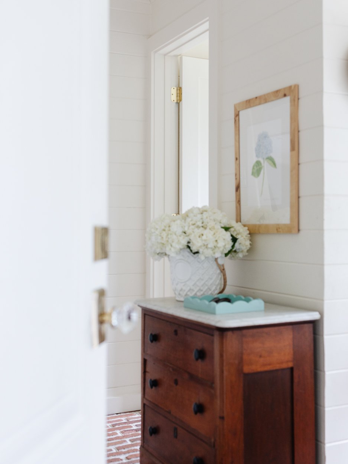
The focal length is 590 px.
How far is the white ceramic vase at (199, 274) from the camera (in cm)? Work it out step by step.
Endpoints: (169, 274), (222, 274)
Actual span: about 24.5 cm
Span in the image = 222 - 169 = 53 px
Distance from the camera = focal length * actual span / span in the image = 590 * 24.5 / 53 = 272.7 cm
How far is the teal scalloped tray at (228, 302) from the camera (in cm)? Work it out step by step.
Endpoints: (184, 307), (263, 301)
Actual span: about 32.4 cm
Span in the image = sqrt((263 - 184)^2 + (307 - 301)^2) = 79 px
Distance from the camera = focal length * actual span / span in the image = 590 * 32.4 / 79 = 242.0 cm
